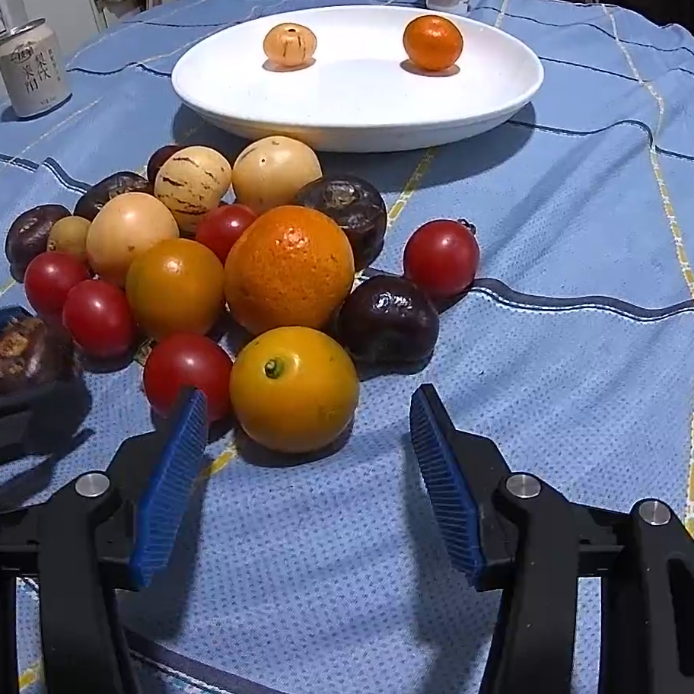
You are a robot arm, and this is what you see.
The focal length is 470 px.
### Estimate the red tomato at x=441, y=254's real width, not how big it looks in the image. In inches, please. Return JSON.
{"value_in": 1}

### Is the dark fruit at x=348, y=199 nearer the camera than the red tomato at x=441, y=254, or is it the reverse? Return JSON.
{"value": "red tomato"}

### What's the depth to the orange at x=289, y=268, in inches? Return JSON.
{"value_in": 6}

